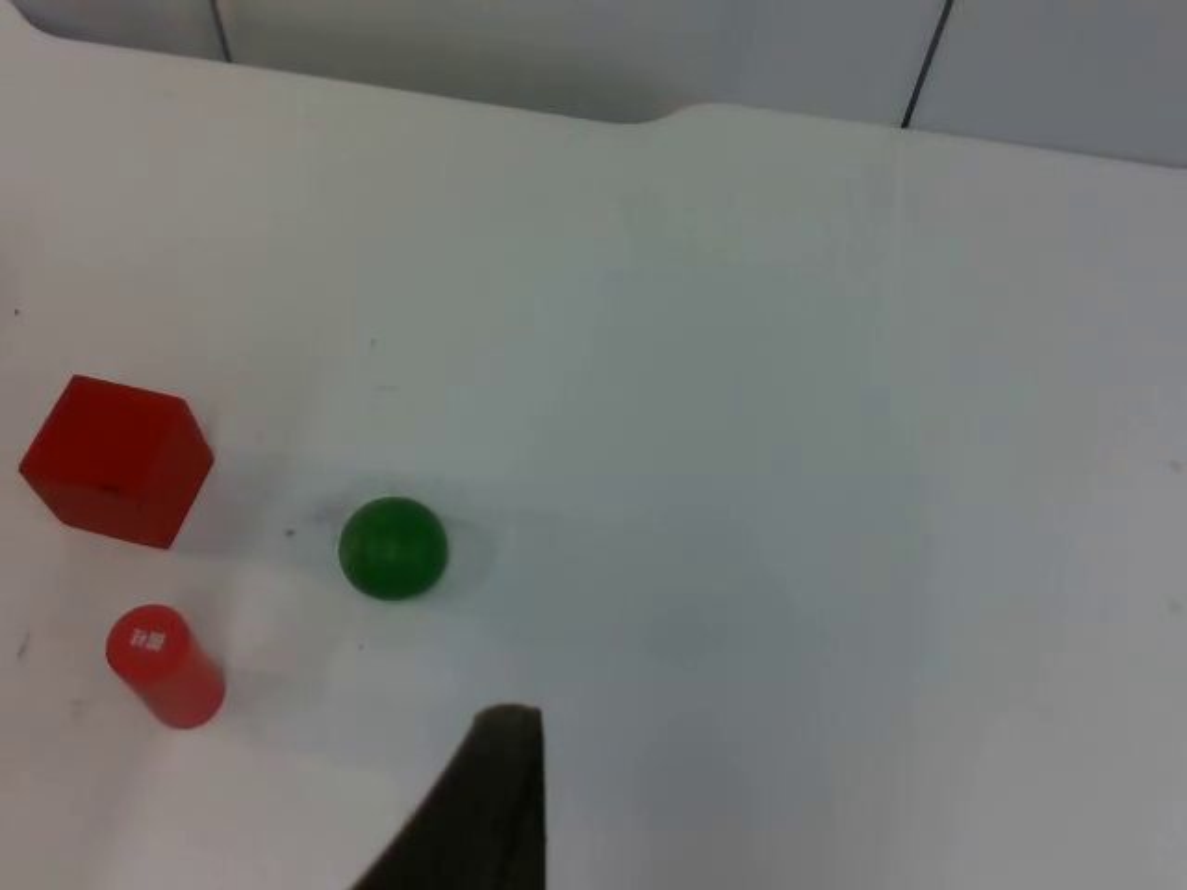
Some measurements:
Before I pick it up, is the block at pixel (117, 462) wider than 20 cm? Nope
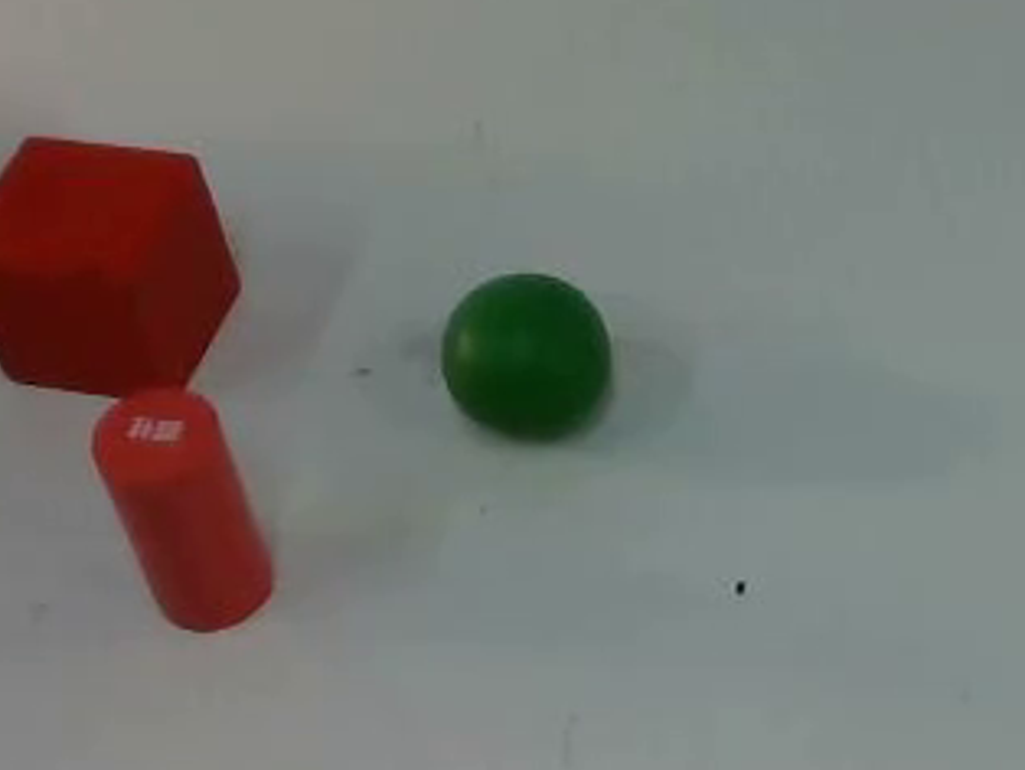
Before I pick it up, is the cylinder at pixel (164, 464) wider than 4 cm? Nope
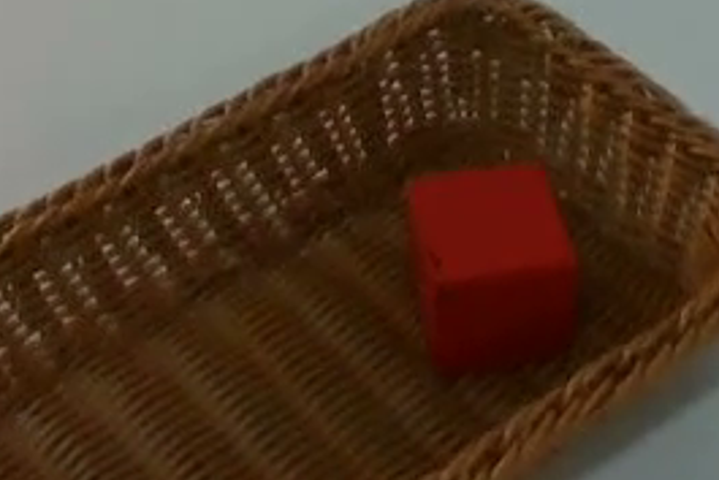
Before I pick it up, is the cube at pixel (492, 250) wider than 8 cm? Nope
